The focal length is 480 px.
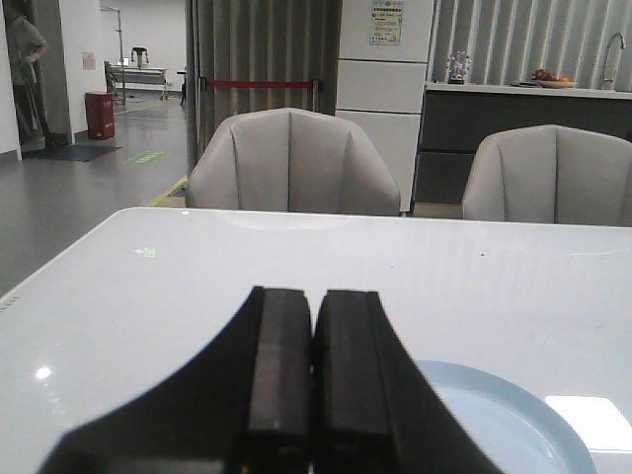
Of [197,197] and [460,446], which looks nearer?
[460,446]

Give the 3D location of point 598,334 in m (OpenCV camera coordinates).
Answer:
(0.313, 0.132, 0.542)

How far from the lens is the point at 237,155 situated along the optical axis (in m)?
1.141

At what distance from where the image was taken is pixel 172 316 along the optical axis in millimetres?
536

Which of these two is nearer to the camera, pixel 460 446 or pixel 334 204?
pixel 460 446

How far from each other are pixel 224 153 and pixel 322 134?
0.239 metres

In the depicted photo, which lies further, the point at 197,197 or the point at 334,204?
the point at 334,204

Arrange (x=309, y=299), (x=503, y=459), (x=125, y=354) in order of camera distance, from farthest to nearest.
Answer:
(x=309, y=299) → (x=125, y=354) → (x=503, y=459)

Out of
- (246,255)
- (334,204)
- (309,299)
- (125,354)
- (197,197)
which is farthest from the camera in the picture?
(334,204)

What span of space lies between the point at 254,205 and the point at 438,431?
1.103 m

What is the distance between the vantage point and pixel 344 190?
1.160 m

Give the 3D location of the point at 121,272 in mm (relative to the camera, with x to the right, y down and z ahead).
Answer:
(-259, 76, 646)

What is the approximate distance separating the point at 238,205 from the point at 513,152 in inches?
25.15

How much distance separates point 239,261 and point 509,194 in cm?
66.9

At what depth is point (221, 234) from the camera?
31.76 inches

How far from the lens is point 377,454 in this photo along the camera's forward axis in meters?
0.070

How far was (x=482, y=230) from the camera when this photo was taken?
0.892 metres

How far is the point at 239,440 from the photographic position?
66 mm

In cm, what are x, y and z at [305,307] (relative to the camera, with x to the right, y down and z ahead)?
(-0.2, 2.0, 10.6)

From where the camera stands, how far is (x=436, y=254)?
76.3 centimetres

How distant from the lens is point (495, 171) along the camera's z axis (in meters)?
1.072

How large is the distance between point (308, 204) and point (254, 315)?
108.6 cm
